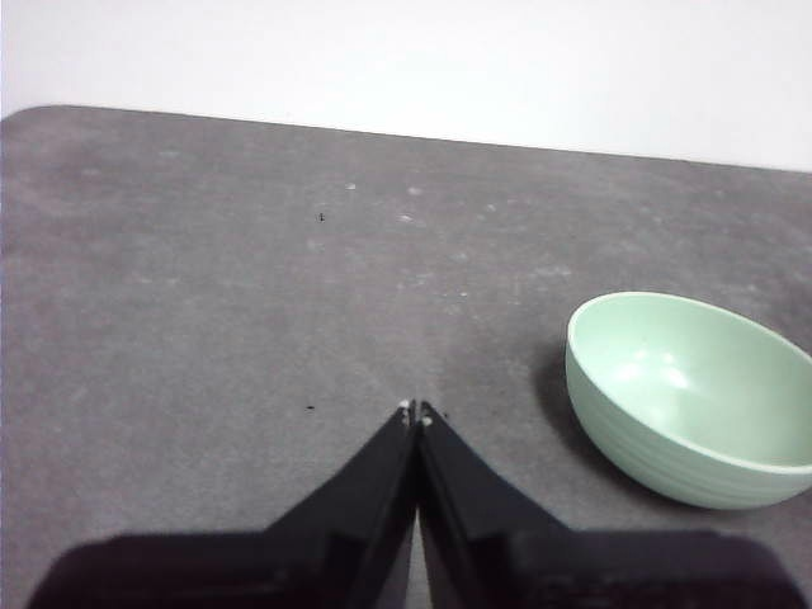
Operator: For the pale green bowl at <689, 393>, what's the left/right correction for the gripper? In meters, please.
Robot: 0.164m right
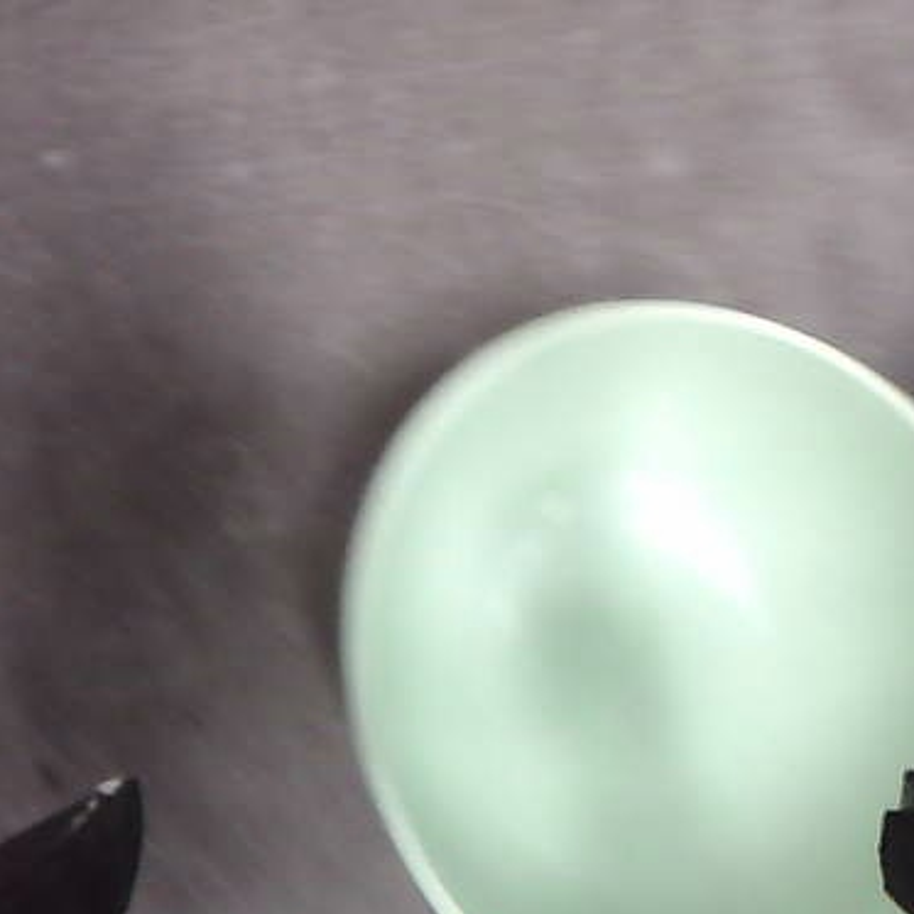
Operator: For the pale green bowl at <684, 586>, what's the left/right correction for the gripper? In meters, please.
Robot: 0.038m right
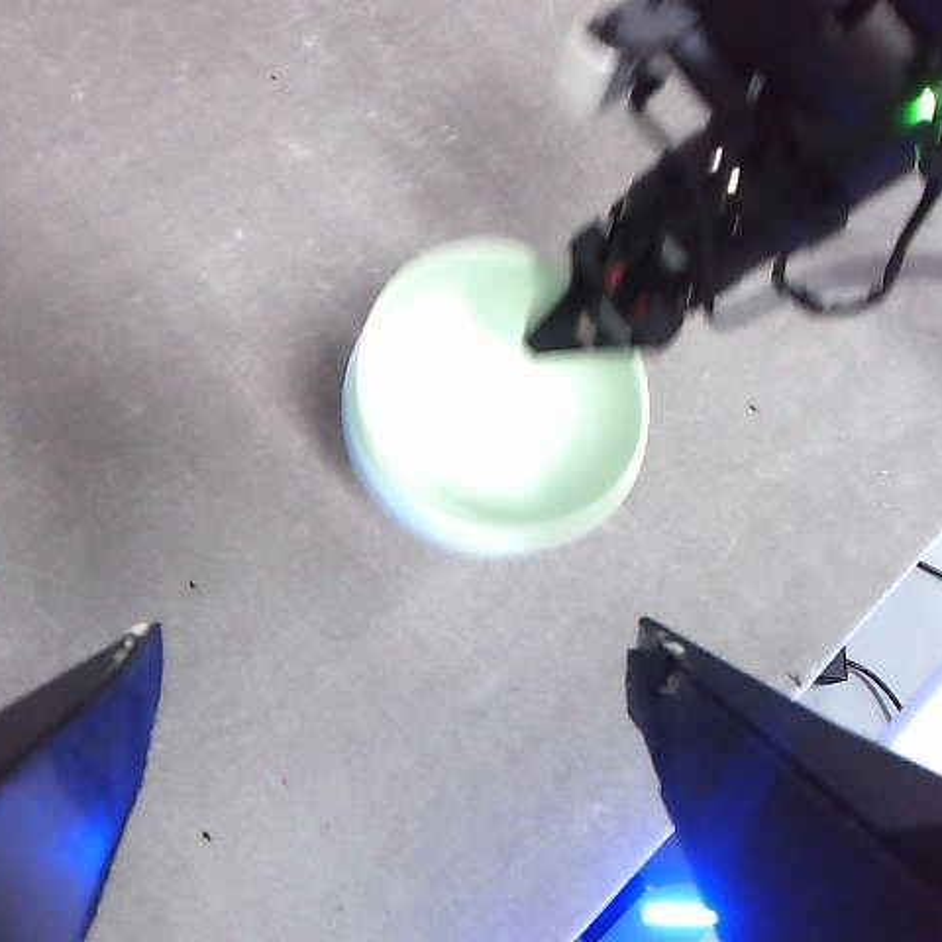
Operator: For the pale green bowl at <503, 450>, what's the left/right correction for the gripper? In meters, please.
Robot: 0.053m right
